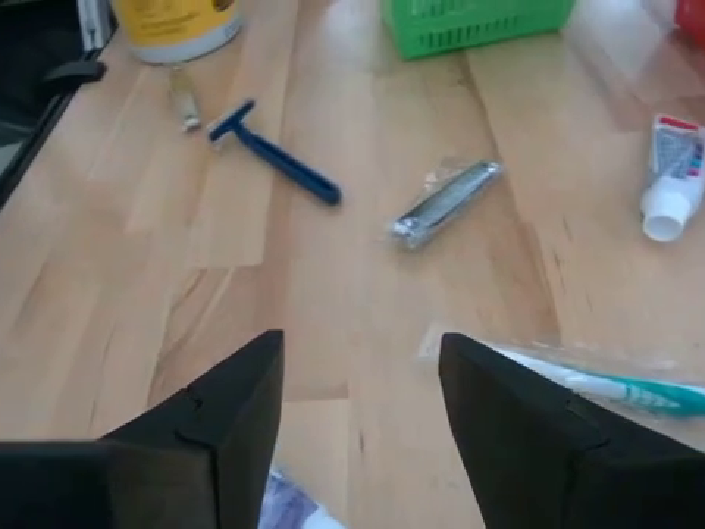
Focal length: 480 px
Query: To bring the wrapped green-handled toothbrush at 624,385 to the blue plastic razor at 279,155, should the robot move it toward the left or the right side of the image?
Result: left
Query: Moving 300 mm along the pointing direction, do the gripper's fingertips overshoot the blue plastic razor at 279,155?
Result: yes
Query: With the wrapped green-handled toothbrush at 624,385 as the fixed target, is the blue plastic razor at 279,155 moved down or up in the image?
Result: down
